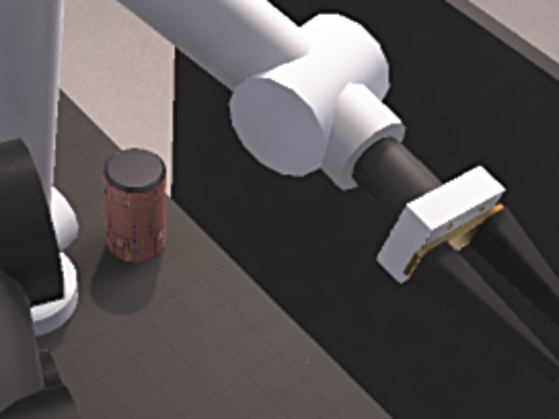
**Question:** Is the can at 134,204 nearer to the point the photo was taken from than pixel 112,21?
**Answer:** Yes.

**Question:** Tell me how far it is between pixel 112,21 and the can at 134,204.
**Answer:** 1.647 metres.

**Question:** How far from pixel 52,204 is pixel 169,374?
**Answer:** 0.214 metres.

**Question:** Give the depth of pixel 25,241 relative to the camera.
**Answer:** 0.602 metres.

**Question:** Work out how far pixel 237,91 is from pixel 327,70.
**Answer:** 0.067 metres.

